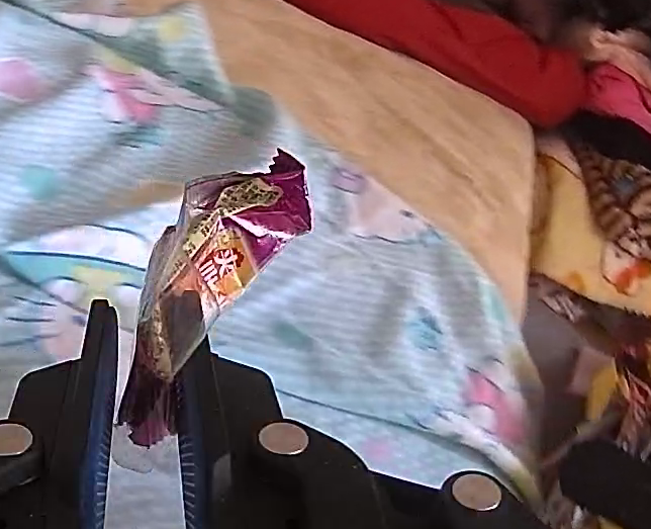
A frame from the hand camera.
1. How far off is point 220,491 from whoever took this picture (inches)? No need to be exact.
It's about 3 inches away.
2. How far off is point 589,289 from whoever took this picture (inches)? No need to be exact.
It's about 34 inches away.
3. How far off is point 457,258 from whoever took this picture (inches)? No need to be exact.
It's about 14 inches away.
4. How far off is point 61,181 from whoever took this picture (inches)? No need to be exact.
It's about 10 inches away.
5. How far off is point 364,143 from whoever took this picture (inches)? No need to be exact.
It's about 19 inches away.
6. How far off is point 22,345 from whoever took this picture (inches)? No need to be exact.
It's about 8 inches away.
